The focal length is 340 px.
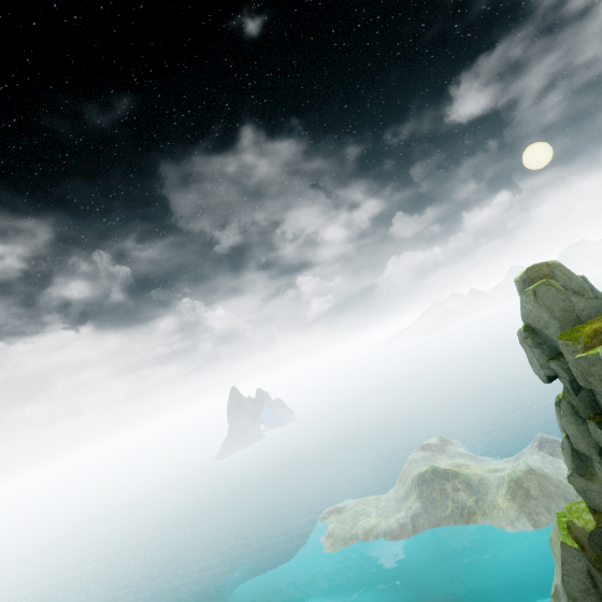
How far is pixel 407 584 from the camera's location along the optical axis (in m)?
47.4

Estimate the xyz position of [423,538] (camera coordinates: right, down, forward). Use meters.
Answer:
(18.95, 36.79, 51.58)

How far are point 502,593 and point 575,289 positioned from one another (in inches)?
1699

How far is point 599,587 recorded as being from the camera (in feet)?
57.9

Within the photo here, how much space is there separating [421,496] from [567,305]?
5143 centimetres

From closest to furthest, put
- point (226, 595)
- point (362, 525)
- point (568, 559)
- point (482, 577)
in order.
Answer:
point (568, 559)
point (482, 577)
point (362, 525)
point (226, 595)

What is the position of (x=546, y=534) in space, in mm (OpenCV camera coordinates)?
(31254, 29800, 42096)

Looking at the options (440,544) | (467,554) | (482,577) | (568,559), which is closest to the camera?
(568,559)

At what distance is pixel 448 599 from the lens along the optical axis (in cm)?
4324

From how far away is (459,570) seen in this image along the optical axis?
148 ft

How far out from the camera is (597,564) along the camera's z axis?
57.7ft

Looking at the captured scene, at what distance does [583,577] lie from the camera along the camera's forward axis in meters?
18.0

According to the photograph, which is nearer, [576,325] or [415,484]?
[576,325]

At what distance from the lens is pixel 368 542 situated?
5560 centimetres

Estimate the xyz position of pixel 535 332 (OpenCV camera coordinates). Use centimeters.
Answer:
(1268, 177, 1824)

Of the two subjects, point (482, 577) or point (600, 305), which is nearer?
point (600, 305)

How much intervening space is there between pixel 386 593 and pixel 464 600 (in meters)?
10.3

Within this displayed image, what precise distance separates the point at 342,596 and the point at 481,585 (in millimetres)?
18956

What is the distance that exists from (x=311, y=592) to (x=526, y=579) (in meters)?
30.6

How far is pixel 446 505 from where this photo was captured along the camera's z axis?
173 ft

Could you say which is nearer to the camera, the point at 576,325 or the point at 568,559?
the point at 576,325

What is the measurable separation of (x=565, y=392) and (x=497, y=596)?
39.1 m

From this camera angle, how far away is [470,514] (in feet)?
165
